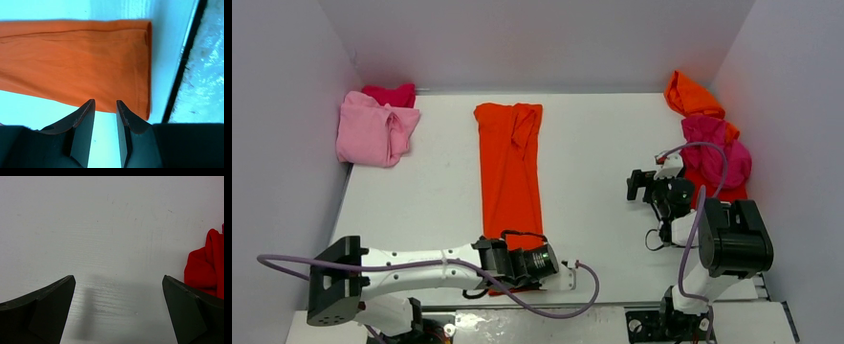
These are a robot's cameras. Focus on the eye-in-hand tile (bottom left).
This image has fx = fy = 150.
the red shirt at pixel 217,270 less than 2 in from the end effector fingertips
No.

